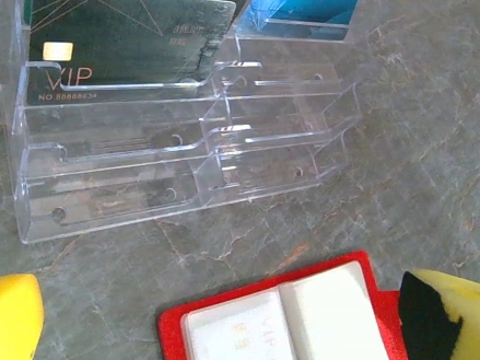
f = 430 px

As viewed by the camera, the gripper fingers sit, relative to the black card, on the right.
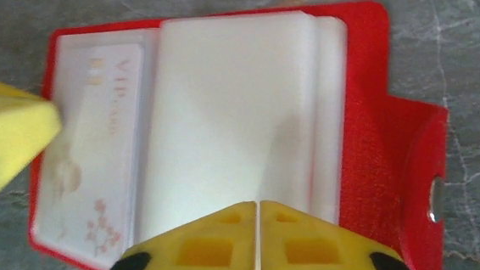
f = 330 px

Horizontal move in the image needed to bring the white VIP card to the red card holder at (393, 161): right.
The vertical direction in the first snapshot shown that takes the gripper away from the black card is down.
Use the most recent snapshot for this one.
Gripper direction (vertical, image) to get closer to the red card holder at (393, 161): up.
